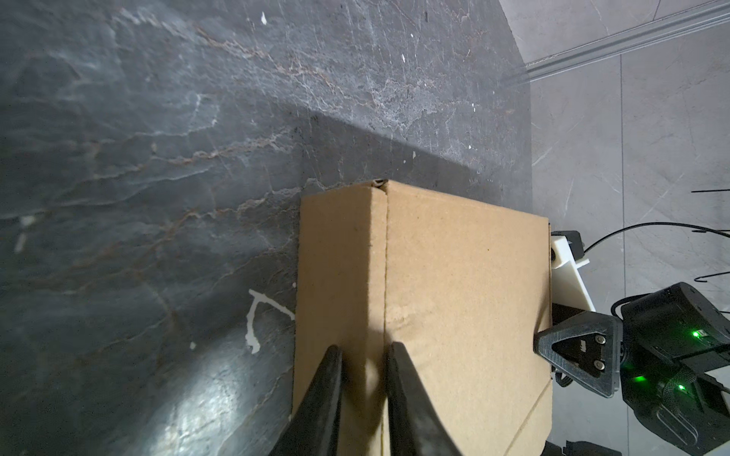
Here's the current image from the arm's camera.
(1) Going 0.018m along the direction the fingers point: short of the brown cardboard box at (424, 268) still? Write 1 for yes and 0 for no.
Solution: 1
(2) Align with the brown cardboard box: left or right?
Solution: Right.
